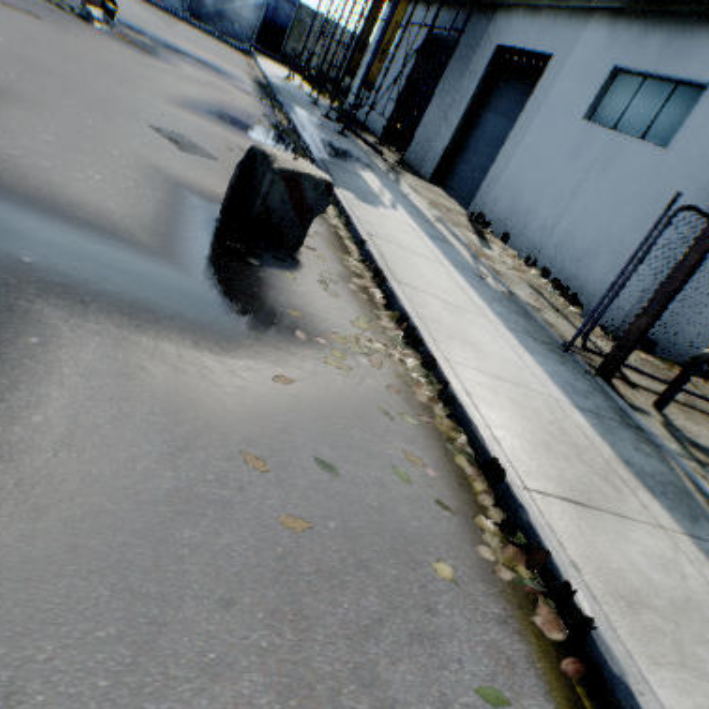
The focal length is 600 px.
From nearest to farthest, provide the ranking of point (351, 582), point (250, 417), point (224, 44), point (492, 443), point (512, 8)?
point (351, 582)
point (250, 417)
point (492, 443)
point (512, 8)
point (224, 44)

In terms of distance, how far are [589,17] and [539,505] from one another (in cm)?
1376

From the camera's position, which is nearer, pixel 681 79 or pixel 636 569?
pixel 636 569

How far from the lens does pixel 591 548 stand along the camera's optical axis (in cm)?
370

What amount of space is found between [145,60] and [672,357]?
42.8ft

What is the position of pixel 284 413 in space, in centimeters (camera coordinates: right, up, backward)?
(-45, -40, -384)

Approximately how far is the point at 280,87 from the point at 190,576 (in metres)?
24.2

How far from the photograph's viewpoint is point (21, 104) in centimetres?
713

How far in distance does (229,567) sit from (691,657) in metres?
2.58

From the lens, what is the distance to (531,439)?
4.83 m

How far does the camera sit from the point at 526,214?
13856 millimetres

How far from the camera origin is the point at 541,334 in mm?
8299

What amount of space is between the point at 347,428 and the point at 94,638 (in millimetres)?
2304

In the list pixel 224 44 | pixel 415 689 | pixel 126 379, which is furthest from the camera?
pixel 224 44

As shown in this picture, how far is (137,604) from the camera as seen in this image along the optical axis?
214 centimetres

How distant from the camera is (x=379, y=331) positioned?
19.9 ft

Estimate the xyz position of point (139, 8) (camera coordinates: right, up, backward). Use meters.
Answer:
(-9.18, 14.48, -27.59)

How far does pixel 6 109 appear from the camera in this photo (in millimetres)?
6689

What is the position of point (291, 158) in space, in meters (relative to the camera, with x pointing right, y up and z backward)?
(-0.69, 2.07, -6.84)

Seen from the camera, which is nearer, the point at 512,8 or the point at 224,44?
the point at 512,8

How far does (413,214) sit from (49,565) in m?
10.9

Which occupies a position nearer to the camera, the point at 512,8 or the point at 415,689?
the point at 415,689

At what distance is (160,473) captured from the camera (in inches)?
111
